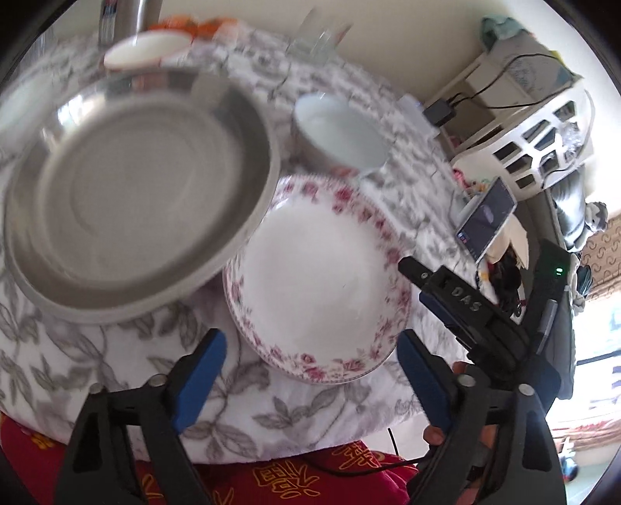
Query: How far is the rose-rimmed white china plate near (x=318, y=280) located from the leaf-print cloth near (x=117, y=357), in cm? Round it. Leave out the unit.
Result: 18
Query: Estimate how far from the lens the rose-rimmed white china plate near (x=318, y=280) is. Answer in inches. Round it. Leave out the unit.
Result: 8
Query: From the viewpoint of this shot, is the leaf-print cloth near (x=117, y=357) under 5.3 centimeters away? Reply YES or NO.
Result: NO.
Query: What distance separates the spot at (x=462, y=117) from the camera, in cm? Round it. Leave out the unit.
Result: 58
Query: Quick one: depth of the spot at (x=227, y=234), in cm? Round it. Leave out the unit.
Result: 14
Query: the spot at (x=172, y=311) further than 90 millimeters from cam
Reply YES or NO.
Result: YES.
